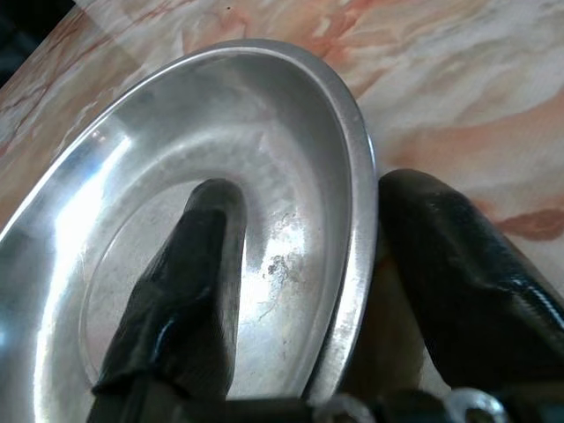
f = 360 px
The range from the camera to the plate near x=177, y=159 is 0.184 m.
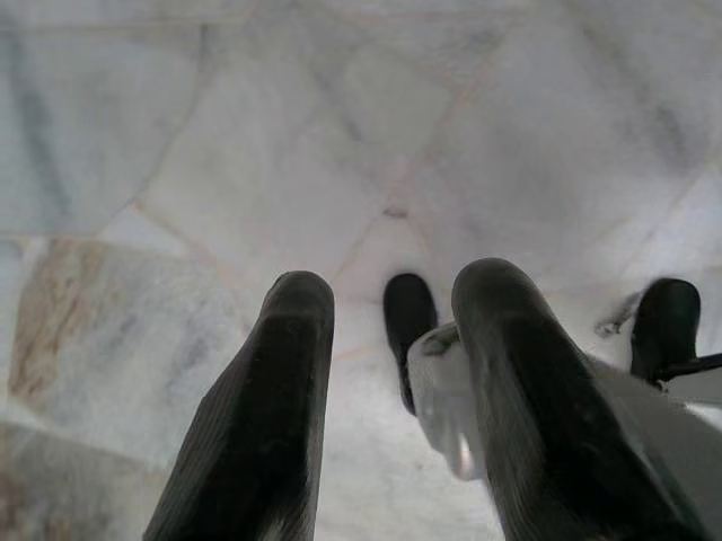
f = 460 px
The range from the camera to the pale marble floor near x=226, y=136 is 0.655 m.
